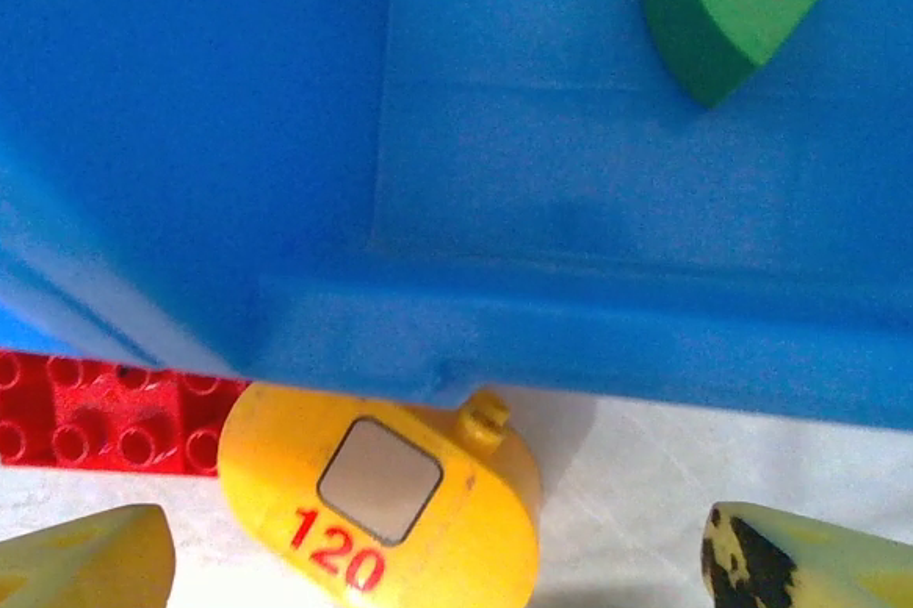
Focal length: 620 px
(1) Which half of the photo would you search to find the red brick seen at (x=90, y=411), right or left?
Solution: left
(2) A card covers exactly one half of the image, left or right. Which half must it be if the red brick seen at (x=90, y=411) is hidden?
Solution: left
